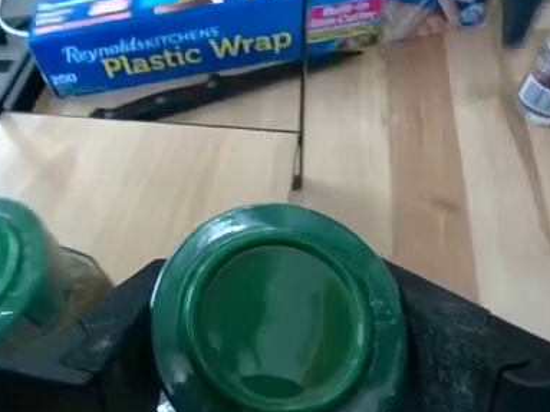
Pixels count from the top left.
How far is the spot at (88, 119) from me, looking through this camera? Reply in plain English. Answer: The picture puts the spot at (88, 119) at a depth of 11.1 inches.
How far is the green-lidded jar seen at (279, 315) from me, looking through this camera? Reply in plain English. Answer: The picture puts the green-lidded jar seen at (279, 315) at a depth of 3.2 inches.
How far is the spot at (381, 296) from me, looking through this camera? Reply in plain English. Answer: The picture puts the spot at (381, 296) at a depth of 3.3 inches.
